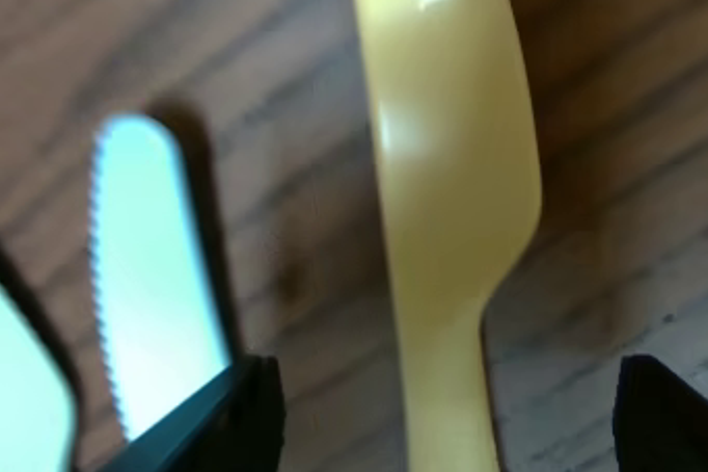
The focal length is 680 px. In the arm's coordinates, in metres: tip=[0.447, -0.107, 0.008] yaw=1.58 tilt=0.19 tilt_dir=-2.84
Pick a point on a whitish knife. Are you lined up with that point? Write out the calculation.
Whitish knife: pixel (160, 327)
Where the gripper would land: (442, 339)
Offset right in the image ≈ -0.045 m
Offset up in the image ≈ 0.001 m
Image right, in the arm's axes = (cos(yaw), sin(yaw)) = (cos(1.58), sin(1.58)) = (-0.009, 1.000)
Image up, in the arm's axes = (-sin(yaw), cos(yaw)) = (-1.000, -0.009)
Move = offset right × image right + offset up × image up = -0.045 × (-0.009, 1.000) + 0.001 × (-1.000, -0.009) = (-0.001, -0.045) m
New position = tip + move = (0.447, -0.107) + (-0.001, -0.045) = (0.446, -0.152) m
Length of the move = √((-0.001)² + (-0.045)²) = 0.045 m
Lined up (within 0.02 m)? 0.045 ≥ 0.02, so no
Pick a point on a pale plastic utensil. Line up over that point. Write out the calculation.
Pale plastic utensil: pixel (447, 77)
Where the gripper would land: (442, 339)
Offset right in the image ≈ 0.001 m
Offset up in the image ≈ 0.042 m
Image right, in the arm's axes = (cos(yaw), sin(yaw)) = (cos(1.58), sin(1.58)) = (-0.009, 1.000)
Image up, in the arm's axes = (-sin(yaw), cos(yaw)) = (-1.000, -0.009)
Move = offset right × image right + offset up × image up = 0.001 × (-0.009, 1.000) + 0.042 × (-1.000, -0.009) = (-0.042, 0.001) m
New position = tip + move = (0.447, -0.107) + (-0.042, 0.001) = (0.405, -0.106) m
Length of the move = √((-0.042)² + 0.001²) = 0.042 m
Already lined up (within 0.02 m)? 0.042 ≥ 0.02, so no
